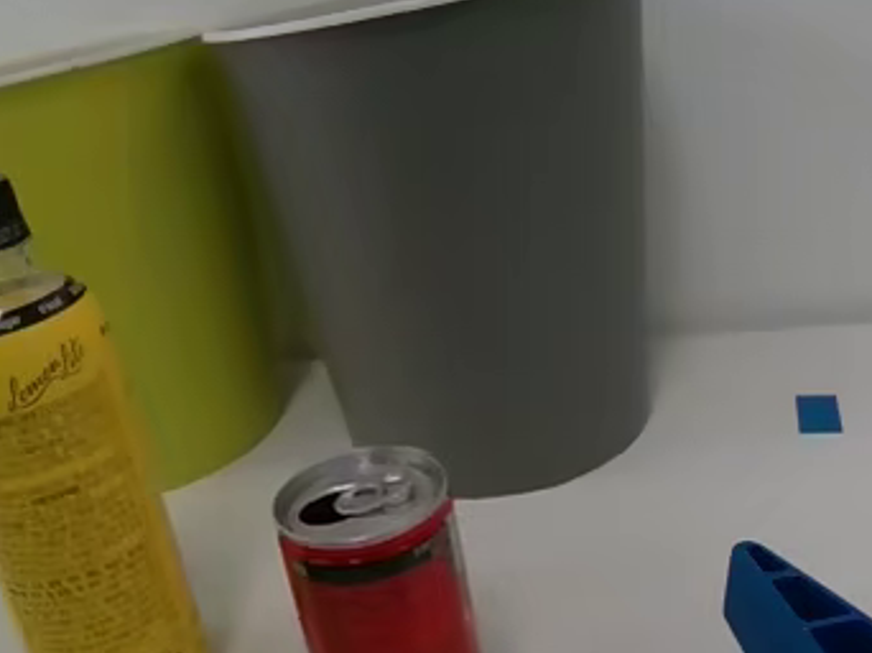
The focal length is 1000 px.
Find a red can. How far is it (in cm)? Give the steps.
Location: (388, 628)
Endpoints: (307, 650), (472, 617)
Span in pixels = sqrt((472 - 307)**2 + (650 - 617)**2) = 168 px
Physical span ~ 5.0 cm
Depth = focal length * physical span / span in pixels = 1000 * 5.0 / 168 = 29.8 cm
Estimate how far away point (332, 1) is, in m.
0.57
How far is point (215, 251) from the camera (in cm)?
52.2
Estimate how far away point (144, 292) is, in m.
0.50
